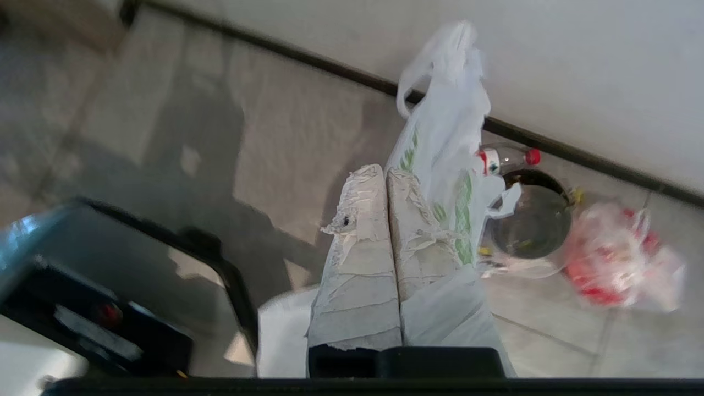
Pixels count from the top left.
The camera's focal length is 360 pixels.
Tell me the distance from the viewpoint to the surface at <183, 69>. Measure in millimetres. 800 mm.
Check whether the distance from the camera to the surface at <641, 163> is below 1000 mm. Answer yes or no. Yes.
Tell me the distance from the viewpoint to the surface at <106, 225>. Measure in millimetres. 518 mm.
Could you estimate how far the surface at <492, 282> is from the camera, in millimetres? 726 mm.
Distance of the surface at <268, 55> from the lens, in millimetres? 800 mm.
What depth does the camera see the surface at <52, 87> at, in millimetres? 797 mm.
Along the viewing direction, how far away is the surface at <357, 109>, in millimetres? 780 mm.
